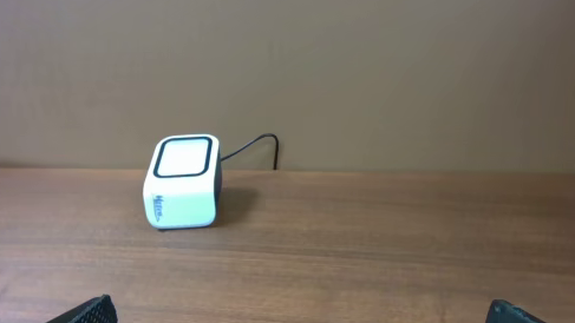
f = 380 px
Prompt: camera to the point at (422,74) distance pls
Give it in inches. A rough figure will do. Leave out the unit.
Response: 22

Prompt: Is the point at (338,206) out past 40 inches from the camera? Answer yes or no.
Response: No.

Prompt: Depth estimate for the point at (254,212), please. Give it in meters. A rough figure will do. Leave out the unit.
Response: 0.52

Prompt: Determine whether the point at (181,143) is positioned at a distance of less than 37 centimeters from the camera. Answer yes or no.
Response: No.

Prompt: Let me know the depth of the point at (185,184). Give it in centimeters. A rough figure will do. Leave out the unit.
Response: 48

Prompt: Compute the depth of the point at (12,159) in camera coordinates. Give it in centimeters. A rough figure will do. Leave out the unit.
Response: 74

